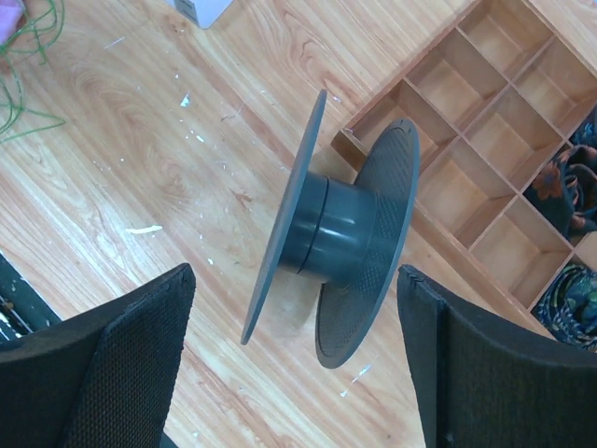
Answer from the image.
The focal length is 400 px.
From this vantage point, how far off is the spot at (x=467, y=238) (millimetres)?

407 mm.

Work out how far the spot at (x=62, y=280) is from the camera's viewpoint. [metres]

0.386 m.

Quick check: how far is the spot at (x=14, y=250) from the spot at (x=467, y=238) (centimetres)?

44.2 cm.

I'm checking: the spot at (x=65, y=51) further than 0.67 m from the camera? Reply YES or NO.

NO.

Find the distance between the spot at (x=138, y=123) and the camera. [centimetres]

40.9 cm.

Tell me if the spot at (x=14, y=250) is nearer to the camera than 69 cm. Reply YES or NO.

YES.

